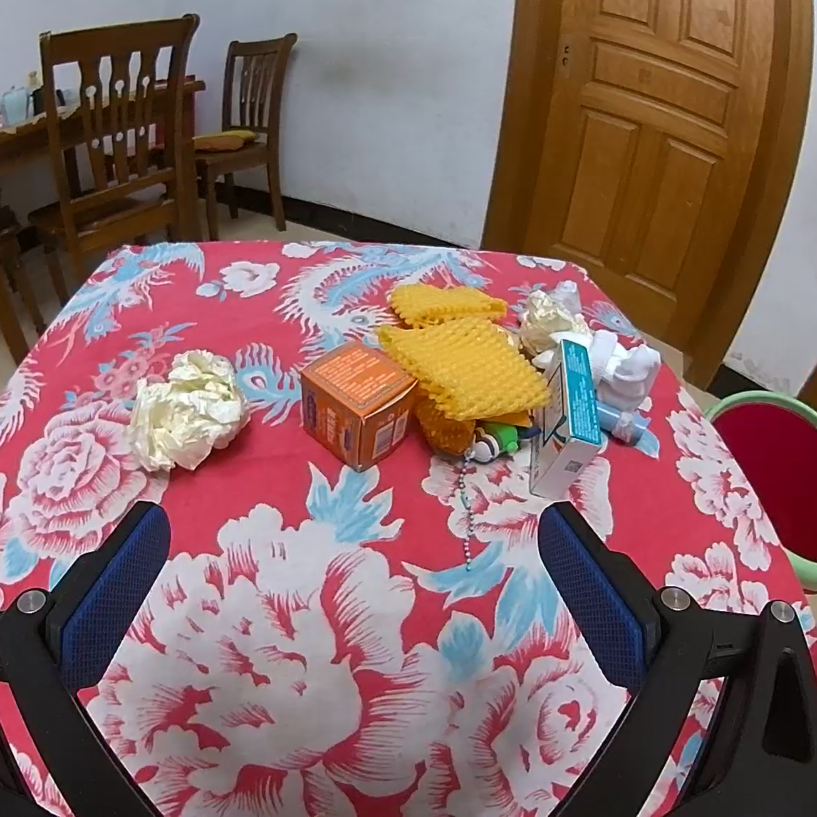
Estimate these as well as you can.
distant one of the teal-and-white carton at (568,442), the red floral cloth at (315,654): The teal-and-white carton
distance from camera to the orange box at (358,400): 21.7 centimeters
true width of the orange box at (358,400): 6.5 centimeters
